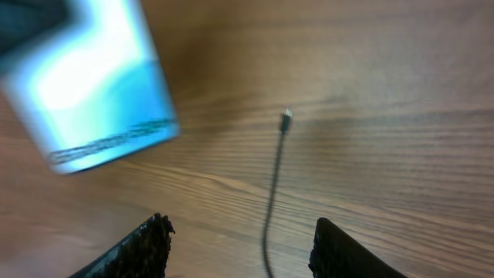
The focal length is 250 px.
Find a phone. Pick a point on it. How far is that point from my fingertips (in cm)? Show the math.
Where the fingertips would meet: at (244, 230), depth ≈ 9.5 cm
Phone: at (85, 83), depth ≈ 14.6 cm
Forward = object depth − fingertip depth = 14.6 − 9.5 = 5.1 cm
Right of the fingertips ≈ -9.3 cm
Down from the fingertips ≈ -6.7 cm
Total distance = √(forward² + right² + down²) = √(5.1² + (-9.3)² + (-6.7)²) = 12.5 cm
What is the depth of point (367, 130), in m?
0.282
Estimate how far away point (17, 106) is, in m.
0.502
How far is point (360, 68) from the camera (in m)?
0.281
